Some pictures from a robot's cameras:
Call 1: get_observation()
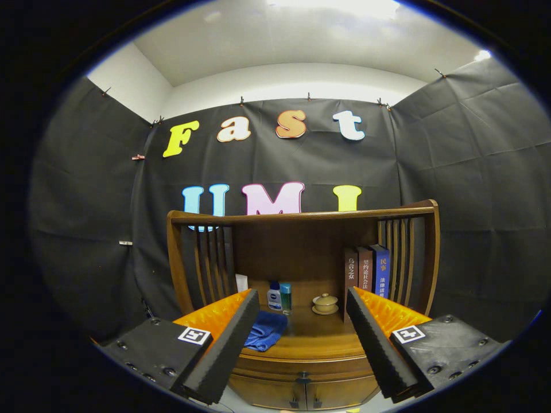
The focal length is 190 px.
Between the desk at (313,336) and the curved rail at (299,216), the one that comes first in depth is the curved rail.
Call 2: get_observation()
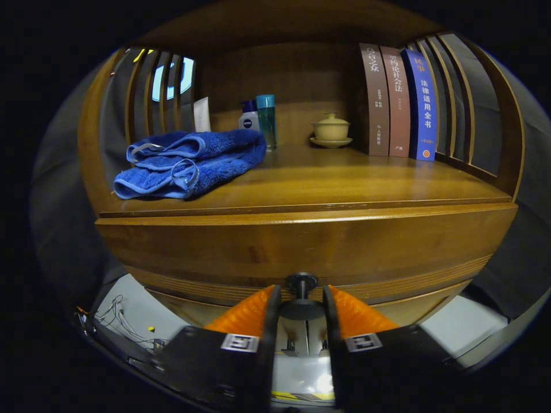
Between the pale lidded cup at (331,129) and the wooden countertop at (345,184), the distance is 22.1 cm.
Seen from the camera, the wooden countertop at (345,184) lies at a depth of 15.5 cm.
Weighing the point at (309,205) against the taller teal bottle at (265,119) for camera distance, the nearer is the point at (309,205).
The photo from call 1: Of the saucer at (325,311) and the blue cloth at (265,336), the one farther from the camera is the saucer.
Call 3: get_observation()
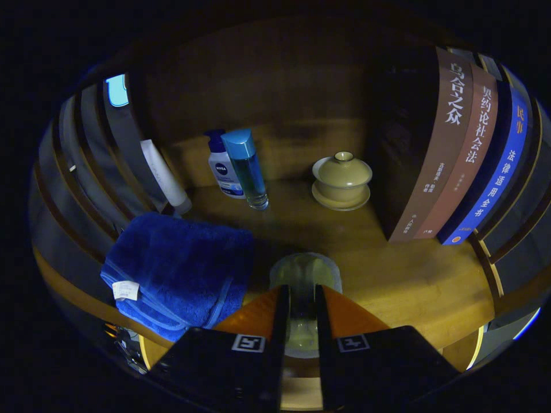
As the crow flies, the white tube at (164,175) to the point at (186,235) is 14.1 cm.
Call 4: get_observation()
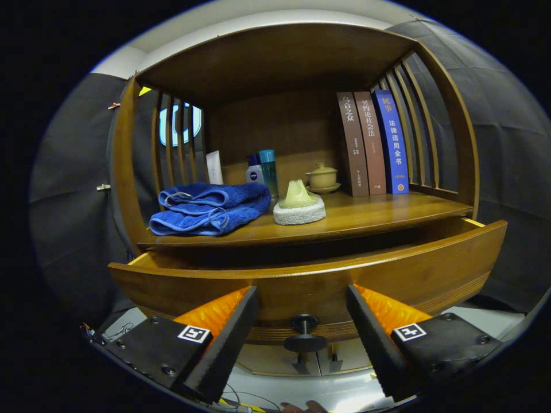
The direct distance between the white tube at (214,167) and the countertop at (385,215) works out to 43.1 cm.
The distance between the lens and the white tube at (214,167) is 48.2 cm.
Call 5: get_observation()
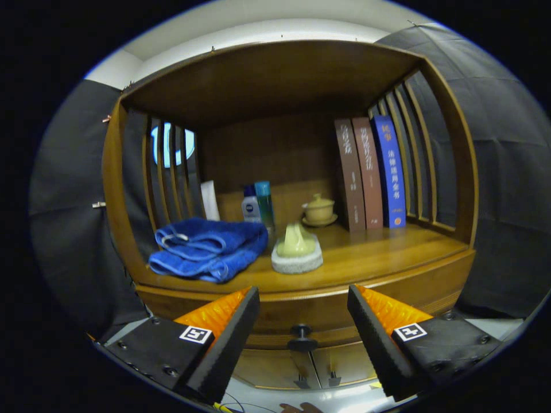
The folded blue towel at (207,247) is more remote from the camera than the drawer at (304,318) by 9.3 cm.
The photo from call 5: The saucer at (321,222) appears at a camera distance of 43.2 cm.
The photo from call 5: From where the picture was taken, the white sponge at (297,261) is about 23.1 cm away.
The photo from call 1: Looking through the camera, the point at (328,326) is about 43.0 cm away.
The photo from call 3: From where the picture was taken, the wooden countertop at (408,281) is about 15.7 cm away.
